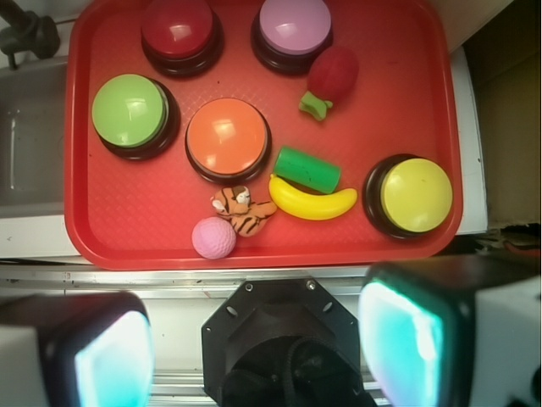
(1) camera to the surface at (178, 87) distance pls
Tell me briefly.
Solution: Maybe 295 mm.
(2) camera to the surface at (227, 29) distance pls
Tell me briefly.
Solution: Maybe 299 mm.
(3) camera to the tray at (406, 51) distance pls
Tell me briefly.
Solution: Maybe 302 mm.
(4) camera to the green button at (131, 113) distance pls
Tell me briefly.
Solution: Maybe 261 mm.
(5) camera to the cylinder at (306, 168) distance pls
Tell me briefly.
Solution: Maybe 266 mm.
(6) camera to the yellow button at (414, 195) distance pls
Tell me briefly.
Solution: Maybe 259 mm.
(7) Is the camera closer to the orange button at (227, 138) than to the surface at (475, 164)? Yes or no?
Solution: Yes.
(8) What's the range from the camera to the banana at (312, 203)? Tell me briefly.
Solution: Depth: 269 mm.
